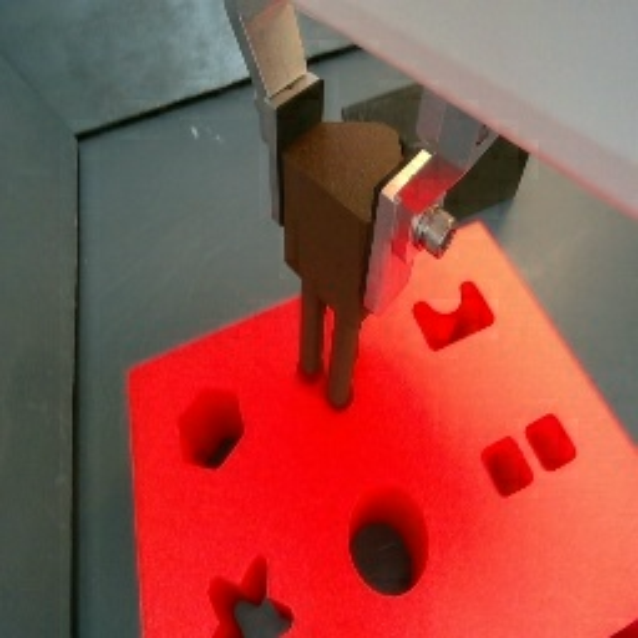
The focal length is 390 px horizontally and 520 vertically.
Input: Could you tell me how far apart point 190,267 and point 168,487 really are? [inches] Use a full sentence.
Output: Point 168,487 lies at a distance from point 190,267 of about 6.3 in.
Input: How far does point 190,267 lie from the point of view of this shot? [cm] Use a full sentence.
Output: Looking through the camera, point 190,267 is about 31.4 cm away.
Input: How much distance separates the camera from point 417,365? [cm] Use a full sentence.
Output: The z-distance from the camera to point 417,365 is 20.8 cm.
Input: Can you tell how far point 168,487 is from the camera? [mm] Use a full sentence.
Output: The estimated depth of point 168,487 from the camera is 186 mm.
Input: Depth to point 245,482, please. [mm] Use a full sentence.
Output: The camera sees point 245,482 at a depth of 185 mm.
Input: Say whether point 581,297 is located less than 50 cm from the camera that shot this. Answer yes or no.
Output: Yes
